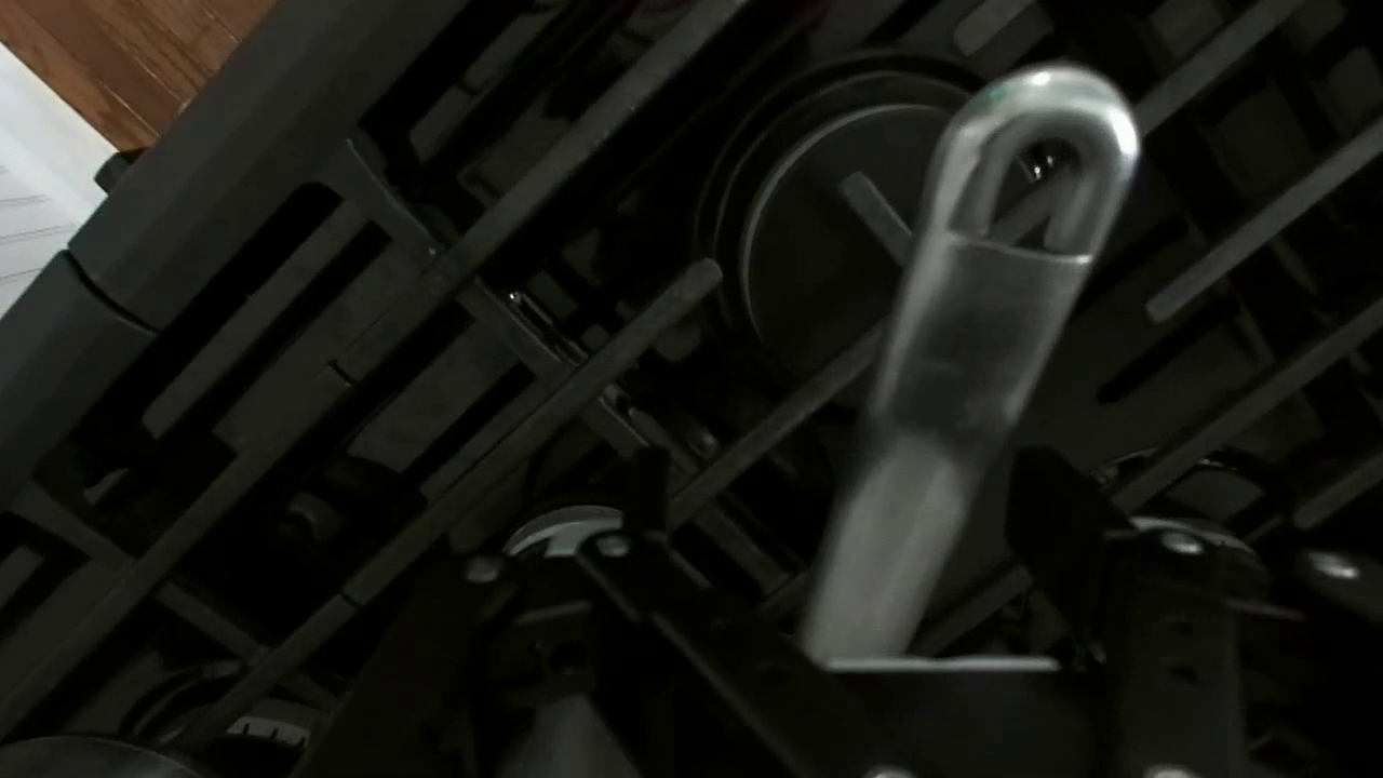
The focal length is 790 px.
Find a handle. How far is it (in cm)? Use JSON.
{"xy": [972, 345], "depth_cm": 13.2}
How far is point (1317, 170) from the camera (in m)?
0.227
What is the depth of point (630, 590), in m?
0.108
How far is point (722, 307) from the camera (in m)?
0.285
